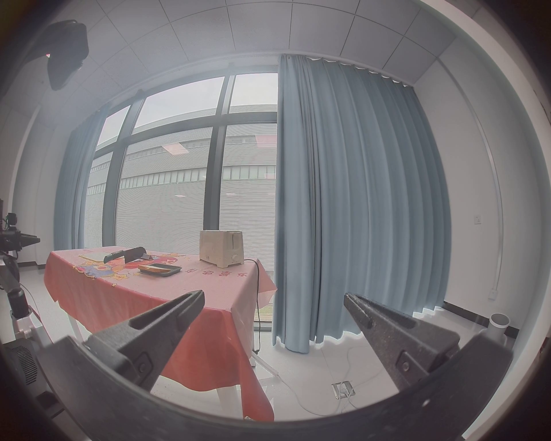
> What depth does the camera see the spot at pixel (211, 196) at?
From the viewpoint of this photo, the spot at pixel (211, 196) is 1.197 m away.
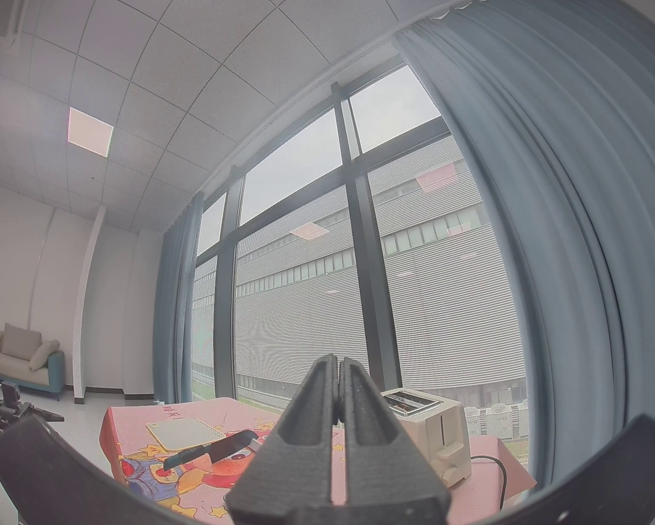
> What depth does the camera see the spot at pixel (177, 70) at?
From the viewpoint of this photo, the spot at pixel (177, 70) is 1.243 m away.
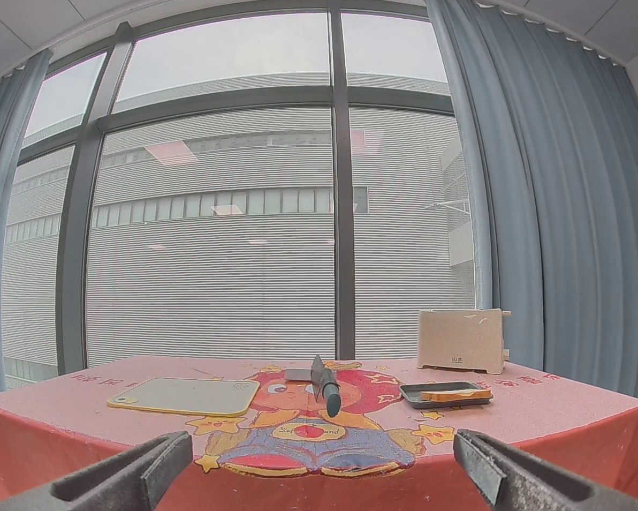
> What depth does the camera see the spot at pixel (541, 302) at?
From the viewpoint of this photo, the spot at pixel (541, 302) is 0.950 m away.
